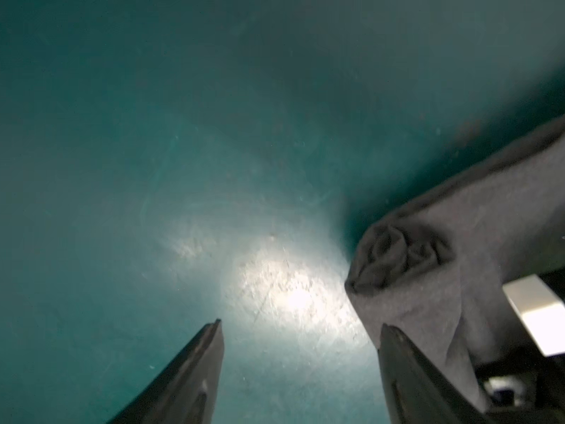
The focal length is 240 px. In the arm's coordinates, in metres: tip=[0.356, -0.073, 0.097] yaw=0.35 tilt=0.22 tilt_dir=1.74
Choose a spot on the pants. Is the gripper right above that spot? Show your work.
Pants: at (498, 205)
Spot straight below the gripper: (298, 249)
Gap right in the image: about 0.133 m
Gap up in the image: about 0.034 m
Image right, in the arm's axes = (cos(yaw), sin(yaw)) = (cos(0.35), sin(0.35)) = (0.939, 0.343)
Image up, in the arm's axes = (-sin(yaw), cos(yaw)) = (-0.343, 0.939)
Move = gap right * image right + gap up * image up = 0.133 * (0.939, 0.343) + 0.034 * (-0.343, 0.939) = (0.113, 0.078) m
Target = tip + move = (0.356, -0.073) + (0.113, 0.078) = (0.469, 0.005) m
Distance to move = sqrt(0.113^2 + 0.078^2) = 0.137 m
Lined up (within 0.02 m)? 0.137 >= 0.02, so no
